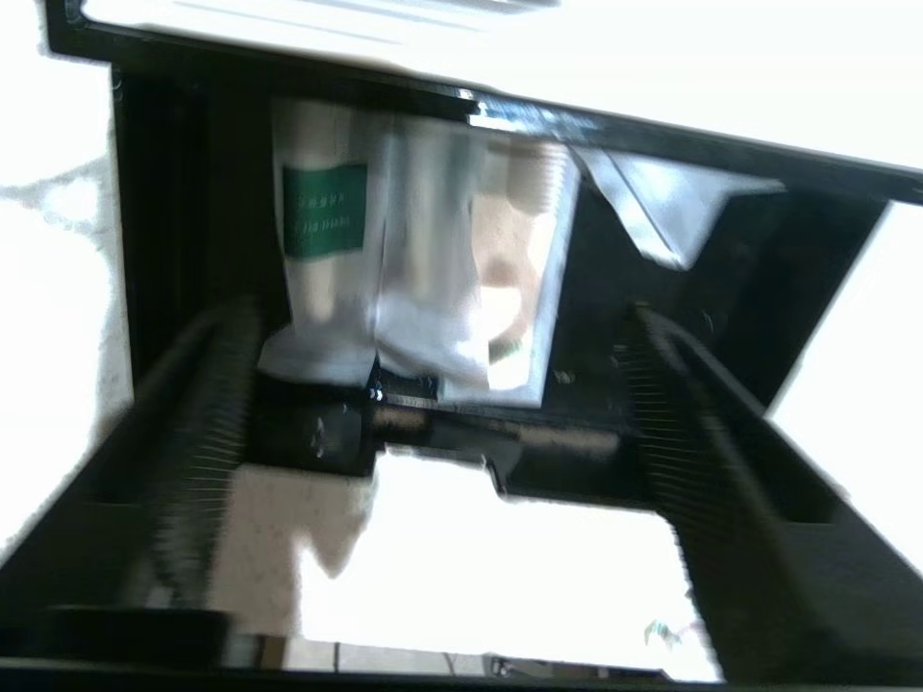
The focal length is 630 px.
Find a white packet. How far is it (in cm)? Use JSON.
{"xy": [332, 137], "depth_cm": 17.9}
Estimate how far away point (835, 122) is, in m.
0.142
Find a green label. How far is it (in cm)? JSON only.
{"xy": [323, 193], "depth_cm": 18.6}
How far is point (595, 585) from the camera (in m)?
0.330
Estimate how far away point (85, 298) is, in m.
0.252
